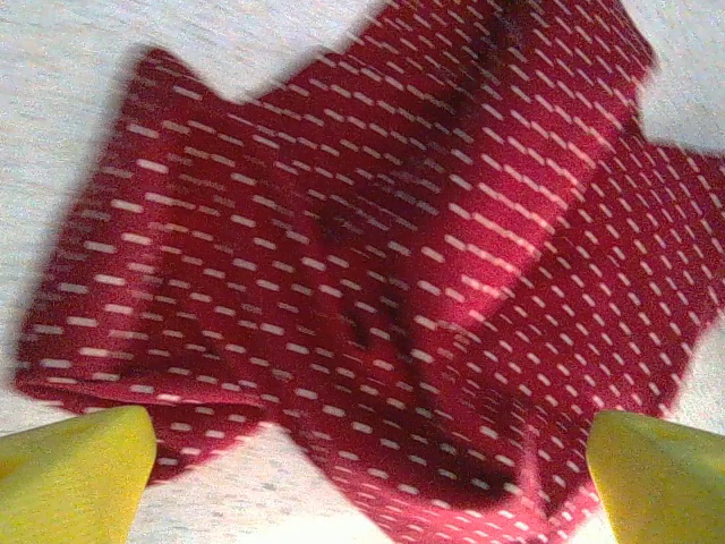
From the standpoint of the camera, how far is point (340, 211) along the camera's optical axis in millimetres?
217

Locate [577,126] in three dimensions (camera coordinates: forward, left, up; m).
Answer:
(0.213, -0.104, 0.071)

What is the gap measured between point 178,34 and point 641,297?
0.289 m

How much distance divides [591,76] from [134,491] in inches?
9.86

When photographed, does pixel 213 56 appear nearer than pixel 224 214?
No

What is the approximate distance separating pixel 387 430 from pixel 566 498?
9.3 cm

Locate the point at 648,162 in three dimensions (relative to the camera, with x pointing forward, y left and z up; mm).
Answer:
(264, -173, 66)

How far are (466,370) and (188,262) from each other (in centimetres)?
14.3

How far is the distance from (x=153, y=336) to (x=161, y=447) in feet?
0.159

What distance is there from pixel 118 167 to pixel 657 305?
0.288 m

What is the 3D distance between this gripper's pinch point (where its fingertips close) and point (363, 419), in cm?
8.3

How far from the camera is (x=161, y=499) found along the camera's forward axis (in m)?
0.213

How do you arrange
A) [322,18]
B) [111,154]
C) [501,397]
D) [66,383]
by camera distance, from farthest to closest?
[322,18], [501,397], [111,154], [66,383]

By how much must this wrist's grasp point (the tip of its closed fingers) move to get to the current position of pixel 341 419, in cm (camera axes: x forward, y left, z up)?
(8.0, 1.0, -2.4)

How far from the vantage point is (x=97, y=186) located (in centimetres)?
19.3

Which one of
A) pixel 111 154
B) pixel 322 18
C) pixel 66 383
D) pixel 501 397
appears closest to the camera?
pixel 66 383

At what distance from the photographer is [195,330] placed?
0.657 ft

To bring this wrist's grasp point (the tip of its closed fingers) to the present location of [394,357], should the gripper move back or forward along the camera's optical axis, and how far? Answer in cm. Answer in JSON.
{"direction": "forward", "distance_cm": 8.8}

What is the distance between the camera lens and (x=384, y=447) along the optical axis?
168 millimetres

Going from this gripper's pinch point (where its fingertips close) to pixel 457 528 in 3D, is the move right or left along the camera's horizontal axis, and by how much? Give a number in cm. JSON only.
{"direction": "right", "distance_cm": 3.7}

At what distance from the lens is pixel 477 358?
0.223 metres

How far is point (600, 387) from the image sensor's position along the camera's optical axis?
235 mm

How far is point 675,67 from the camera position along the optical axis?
0.321m

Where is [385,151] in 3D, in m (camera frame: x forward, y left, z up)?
(0.234, -0.012, 0.064)

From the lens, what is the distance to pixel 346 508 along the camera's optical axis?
0.238 metres

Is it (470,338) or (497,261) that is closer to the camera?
(497,261)

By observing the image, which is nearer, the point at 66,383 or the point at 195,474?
the point at 66,383
